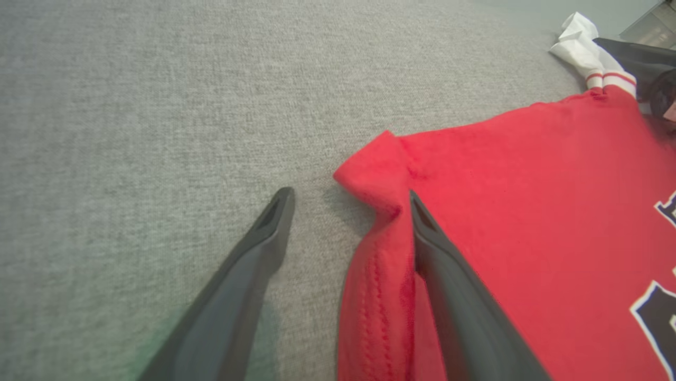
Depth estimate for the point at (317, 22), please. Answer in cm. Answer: Close to 14.9 cm.
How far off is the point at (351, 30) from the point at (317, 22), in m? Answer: Estimated: 0.021 m.
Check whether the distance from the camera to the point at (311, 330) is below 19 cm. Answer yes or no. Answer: yes
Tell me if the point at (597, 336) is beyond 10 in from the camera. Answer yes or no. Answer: no
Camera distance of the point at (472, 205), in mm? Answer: Close to 114 mm.
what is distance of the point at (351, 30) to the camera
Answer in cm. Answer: I'd estimate 15.4 cm.
